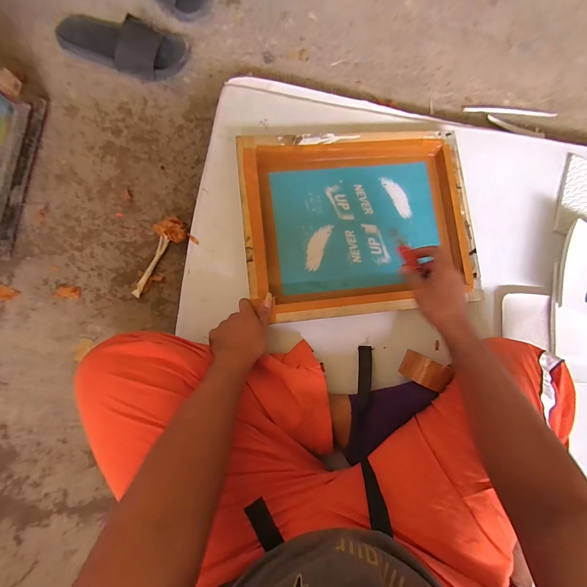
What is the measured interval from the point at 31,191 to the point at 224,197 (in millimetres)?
399

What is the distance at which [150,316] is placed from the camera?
664 mm

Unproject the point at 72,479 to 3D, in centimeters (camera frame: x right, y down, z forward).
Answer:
(-41.6, 35.4, 59.8)

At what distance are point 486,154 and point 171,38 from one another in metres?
0.752

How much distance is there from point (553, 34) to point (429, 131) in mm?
575

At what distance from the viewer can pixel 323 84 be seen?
0.751 meters

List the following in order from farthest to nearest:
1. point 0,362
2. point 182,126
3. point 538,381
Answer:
point 182,126
point 0,362
point 538,381

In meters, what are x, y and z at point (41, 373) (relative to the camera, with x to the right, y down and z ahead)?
(-0.494, 0.159, 0.630)

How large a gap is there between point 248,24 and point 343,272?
25.44 inches

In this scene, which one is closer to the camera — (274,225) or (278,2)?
(274,225)

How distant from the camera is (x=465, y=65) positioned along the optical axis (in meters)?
0.791

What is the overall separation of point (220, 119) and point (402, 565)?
775mm

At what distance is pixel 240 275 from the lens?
602 mm

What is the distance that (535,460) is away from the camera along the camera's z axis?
0.333m

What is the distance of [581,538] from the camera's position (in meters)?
0.282

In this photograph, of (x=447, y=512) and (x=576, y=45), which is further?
(x=576, y=45)

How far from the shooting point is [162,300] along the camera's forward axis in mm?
667

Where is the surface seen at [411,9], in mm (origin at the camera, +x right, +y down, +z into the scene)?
(306, -726, 790)

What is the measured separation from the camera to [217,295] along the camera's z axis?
612 mm

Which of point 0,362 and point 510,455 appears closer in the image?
point 510,455

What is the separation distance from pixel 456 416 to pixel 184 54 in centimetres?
90.6

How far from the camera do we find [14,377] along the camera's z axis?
0.620m

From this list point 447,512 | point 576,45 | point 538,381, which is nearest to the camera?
point 447,512
